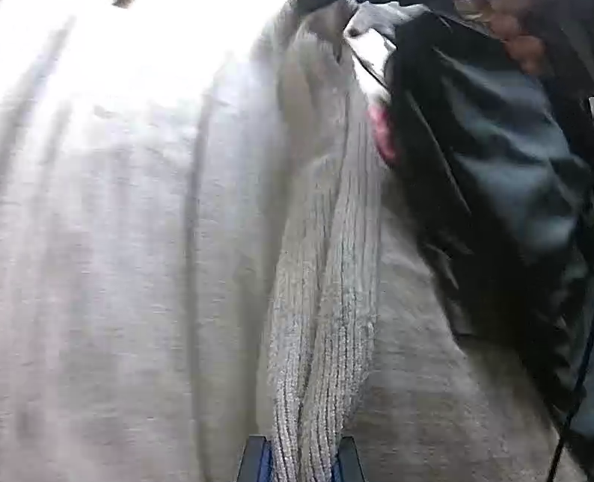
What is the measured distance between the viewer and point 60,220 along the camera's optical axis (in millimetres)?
192

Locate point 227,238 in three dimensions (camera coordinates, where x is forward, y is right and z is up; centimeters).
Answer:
(22.4, -3.4, 0.1)

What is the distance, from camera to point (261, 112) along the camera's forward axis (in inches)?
11.74

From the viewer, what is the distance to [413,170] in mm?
341

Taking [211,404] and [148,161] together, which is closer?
[211,404]

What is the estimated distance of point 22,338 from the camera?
0.15 metres

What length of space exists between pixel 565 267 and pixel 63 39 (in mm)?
410

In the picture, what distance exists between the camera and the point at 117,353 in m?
0.17

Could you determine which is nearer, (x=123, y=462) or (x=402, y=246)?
(x=123, y=462)

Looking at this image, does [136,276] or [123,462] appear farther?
[136,276]

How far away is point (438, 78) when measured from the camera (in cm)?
33.1

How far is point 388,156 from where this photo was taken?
367mm

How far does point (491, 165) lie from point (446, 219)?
0.06 meters

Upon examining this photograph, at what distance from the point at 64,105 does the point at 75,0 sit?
15.9 centimetres

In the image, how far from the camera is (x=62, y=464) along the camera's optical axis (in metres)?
0.14

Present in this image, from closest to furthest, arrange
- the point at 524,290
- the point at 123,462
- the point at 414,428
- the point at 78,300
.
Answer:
the point at 123,462 < the point at 78,300 < the point at 414,428 < the point at 524,290

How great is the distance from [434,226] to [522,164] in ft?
0.29

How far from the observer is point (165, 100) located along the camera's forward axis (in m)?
0.27

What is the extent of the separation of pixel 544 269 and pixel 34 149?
33.4 centimetres

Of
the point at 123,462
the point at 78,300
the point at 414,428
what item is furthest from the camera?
the point at 414,428

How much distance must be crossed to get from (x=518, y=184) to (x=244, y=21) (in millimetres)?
279

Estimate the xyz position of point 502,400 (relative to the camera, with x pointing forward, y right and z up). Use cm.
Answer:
(26.8, 13.7, -10.1)

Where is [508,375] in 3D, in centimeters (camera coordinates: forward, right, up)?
(28.5, 14.8, -8.9)
